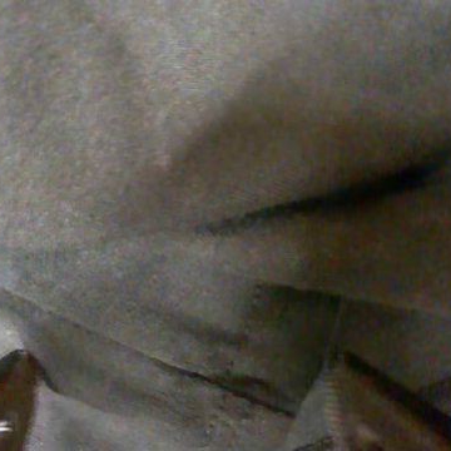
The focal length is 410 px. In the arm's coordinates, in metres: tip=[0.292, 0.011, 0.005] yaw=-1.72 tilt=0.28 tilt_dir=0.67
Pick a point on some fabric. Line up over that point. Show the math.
Fabric: pixel (107, 182)
Going straight down, the gripper lands at: (185, 357)
Gap right in the picture: about -0.010 m
Gap up in the picture: about 0.047 m
Picture right, in the arm's axes = (cos(yaw), sin(yaw)) = (cos(-1.72), sin(-1.72)) = (-0.149, -0.989)
Picture up, in the arm's axes = (-sin(yaw), cos(yaw)) = (0.989, -0.149)
Move = gap right * picture right + gap up * picture up = -0.010 * (-0.149, -0.989) + 0.047 * (0.989, -0.149) = (0.048, 0.003) m
New position = tip + move = (0.292, 0.011) + (0.048, 0.003) = (0.340, 0.014) m
Length of the move = sqrt(0.048^2 + 0.003^2) = 0.048 m
Lined up to begin with (within 0.02 m)? 0.048 >= 0.02, so no
